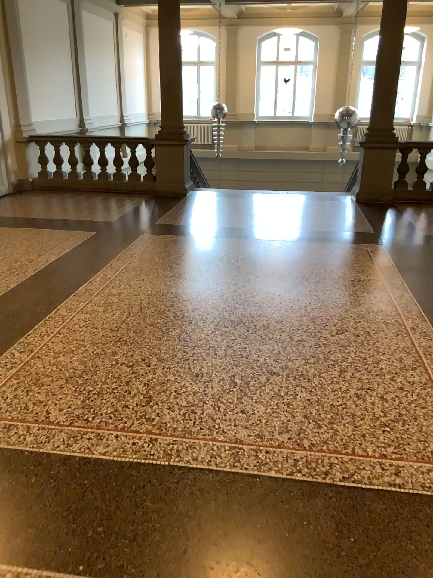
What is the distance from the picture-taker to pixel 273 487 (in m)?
1.95

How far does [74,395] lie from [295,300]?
1930 millimetres

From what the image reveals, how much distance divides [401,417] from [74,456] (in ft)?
5.14

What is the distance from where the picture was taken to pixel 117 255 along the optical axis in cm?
480

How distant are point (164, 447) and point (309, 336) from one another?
4.64 feet

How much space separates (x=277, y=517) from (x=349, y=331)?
5.63 feet

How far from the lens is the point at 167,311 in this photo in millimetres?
3576

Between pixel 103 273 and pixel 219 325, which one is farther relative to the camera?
pixel 103 273

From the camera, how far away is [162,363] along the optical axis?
2871 mm

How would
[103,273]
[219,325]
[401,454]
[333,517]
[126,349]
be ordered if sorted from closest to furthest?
[333,517], [401,454], [126,349], [219,325], [103,273]

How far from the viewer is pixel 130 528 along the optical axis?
1.75 metres

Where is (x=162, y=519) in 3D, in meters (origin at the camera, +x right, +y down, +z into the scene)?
(-0.20, 0.88, 1.79)

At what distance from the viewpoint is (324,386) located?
265 centimetres

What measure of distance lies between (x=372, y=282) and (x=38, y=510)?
128 inches

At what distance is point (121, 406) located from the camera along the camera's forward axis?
246cm

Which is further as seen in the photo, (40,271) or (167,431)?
(40,271)

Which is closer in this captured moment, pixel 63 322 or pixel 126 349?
pixel 126 349

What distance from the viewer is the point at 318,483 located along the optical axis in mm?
1978

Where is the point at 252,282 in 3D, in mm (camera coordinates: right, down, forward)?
(323, -4, 4184)

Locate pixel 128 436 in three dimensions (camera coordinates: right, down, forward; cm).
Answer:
(-41, 71, 224)

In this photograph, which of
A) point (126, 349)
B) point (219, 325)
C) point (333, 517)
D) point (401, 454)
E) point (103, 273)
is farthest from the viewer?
point (103, 273)

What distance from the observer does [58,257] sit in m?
4.72

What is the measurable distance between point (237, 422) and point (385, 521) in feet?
2.61
